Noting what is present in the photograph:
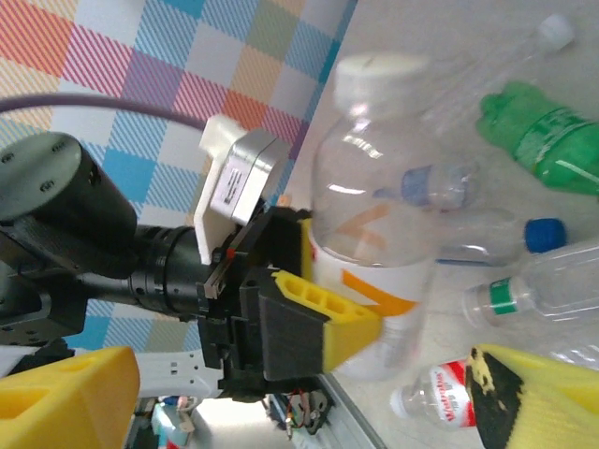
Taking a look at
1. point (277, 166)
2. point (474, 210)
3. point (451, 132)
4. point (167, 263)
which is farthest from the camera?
point (451, 132)

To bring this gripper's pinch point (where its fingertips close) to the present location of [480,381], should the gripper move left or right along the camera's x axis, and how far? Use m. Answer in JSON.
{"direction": "right", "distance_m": 0.042}

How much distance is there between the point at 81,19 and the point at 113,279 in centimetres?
52.9

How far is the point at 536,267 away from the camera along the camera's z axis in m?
0.30

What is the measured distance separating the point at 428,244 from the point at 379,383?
1.164 feet

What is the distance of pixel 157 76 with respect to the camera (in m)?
0.64

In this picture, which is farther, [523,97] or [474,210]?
[474,210]

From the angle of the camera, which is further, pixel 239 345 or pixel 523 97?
pixel 523 97

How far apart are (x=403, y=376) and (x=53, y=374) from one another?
1.426 feet

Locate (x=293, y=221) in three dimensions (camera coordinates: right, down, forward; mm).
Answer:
(-1, -3, 248)

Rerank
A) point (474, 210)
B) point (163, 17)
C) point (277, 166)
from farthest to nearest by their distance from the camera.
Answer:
1. point (163, 17)
2. point (474, 210)
3. point (277, 166)

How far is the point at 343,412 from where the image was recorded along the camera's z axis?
0.51m

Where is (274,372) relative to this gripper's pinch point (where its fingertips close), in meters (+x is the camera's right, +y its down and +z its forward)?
(-0.012, 0.044, 0.105)

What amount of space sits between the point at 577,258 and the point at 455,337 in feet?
0.53

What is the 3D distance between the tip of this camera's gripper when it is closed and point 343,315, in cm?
9.4

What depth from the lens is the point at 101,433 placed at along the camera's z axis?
78 millimetres

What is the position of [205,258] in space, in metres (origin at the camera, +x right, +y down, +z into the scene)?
(-0.052, 0.019, 0.212)

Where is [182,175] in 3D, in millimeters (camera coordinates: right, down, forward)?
(-220, -99, 721)

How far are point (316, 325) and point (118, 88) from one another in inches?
23.87

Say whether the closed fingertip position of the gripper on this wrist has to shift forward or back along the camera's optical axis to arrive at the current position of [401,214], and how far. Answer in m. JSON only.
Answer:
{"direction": "forward", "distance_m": 0.075}

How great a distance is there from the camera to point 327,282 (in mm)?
199

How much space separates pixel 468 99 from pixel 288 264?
0.33m

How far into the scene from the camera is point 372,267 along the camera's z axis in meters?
0.18

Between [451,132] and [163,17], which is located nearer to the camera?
[451,132]

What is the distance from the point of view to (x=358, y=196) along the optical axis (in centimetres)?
17.1

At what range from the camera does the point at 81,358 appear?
0.08 meters

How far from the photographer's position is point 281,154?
192 millimetres
